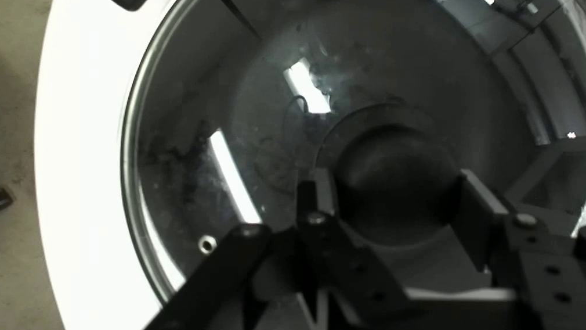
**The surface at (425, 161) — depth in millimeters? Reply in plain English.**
It's about 153 millimetres away.

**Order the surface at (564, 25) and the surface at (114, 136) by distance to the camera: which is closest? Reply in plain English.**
The surface at (564, 25) is closest.

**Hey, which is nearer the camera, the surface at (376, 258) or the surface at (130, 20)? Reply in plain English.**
The surface at (376, 258) sits closer.

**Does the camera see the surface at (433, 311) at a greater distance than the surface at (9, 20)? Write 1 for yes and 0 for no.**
0

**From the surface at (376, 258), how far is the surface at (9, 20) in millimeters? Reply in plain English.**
About 1270 millimetres apart.

